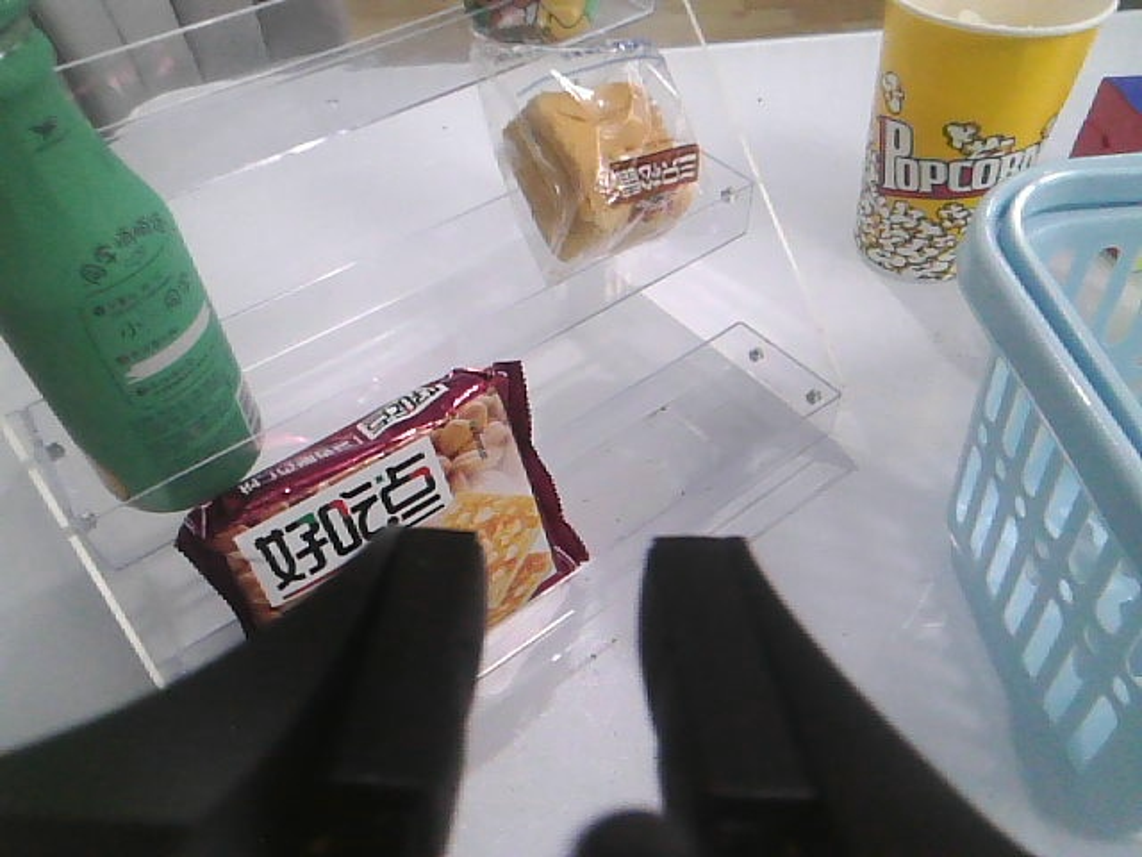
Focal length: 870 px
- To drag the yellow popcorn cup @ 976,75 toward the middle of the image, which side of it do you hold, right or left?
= left
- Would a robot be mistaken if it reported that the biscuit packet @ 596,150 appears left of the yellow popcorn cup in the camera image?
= no
